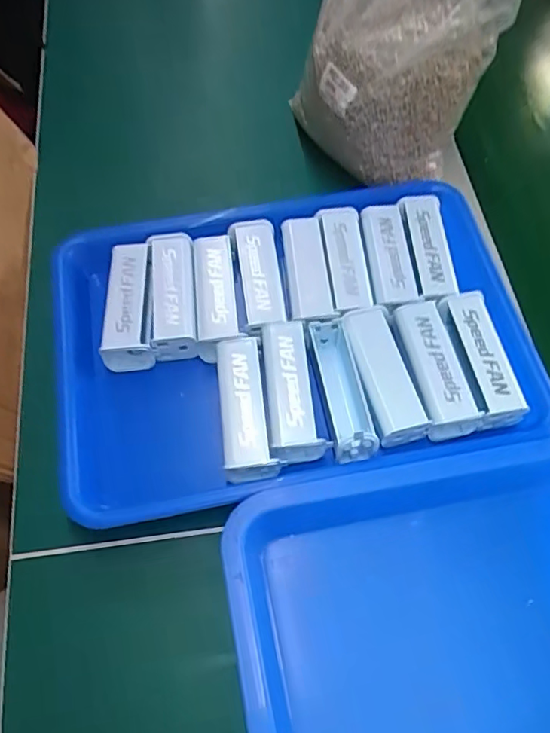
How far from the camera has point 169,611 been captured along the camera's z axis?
0.39m

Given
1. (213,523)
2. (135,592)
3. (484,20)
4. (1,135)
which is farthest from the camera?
(1,135)

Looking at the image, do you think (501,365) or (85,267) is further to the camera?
(85,267)

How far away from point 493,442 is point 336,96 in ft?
1.00

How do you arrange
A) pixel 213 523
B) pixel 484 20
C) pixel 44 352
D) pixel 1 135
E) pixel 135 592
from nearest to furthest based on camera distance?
pixel 213 523 < pixel 135 592 < pixel 484 20 < pixel 1 135 < pixel 44 352

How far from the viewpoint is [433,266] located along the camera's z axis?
0.45m

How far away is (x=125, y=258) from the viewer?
0.46m

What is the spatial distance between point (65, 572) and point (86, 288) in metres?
0.23

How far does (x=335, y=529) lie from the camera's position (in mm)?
359

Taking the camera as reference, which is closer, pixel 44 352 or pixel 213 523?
pixel 213 523

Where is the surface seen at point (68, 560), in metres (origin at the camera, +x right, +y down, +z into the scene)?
(-0.149, 0.143, 0.392)

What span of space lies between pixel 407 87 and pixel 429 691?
1.463ft

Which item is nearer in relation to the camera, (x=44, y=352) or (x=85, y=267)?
(x=85, y=267)

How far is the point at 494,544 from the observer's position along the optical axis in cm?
37.3

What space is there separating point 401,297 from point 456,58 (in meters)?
0.18

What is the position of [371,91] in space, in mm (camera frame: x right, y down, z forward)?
(75, -202, 476)

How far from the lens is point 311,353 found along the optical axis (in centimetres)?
44.3

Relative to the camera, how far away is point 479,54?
0.47 m

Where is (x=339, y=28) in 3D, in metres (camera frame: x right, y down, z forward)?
(0.051, -0.257, 0.498)

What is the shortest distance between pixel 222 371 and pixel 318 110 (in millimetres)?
257

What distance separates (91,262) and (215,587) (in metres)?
0.28

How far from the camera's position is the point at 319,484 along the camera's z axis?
349 millimetres

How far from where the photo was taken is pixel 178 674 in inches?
15.09
